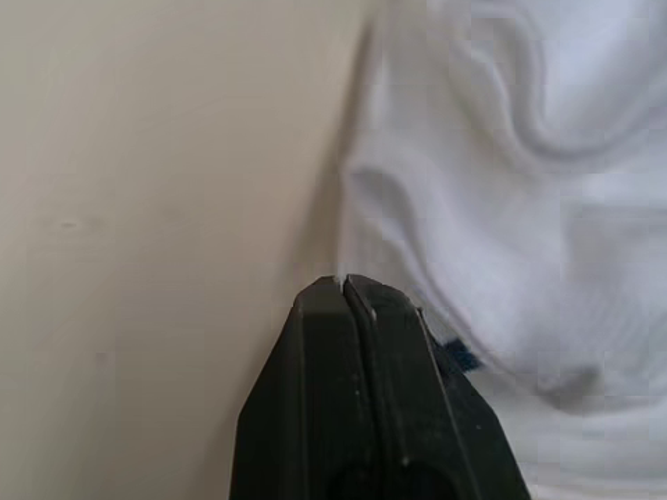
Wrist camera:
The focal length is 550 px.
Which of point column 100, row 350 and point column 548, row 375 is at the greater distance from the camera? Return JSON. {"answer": "point column 100, row 350"}
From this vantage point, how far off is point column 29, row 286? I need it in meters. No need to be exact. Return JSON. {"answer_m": 0.11}
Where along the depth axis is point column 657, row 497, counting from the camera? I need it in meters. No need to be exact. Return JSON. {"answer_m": 0.09}
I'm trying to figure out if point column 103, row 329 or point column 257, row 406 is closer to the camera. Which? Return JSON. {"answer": "point column 257, row 406"}
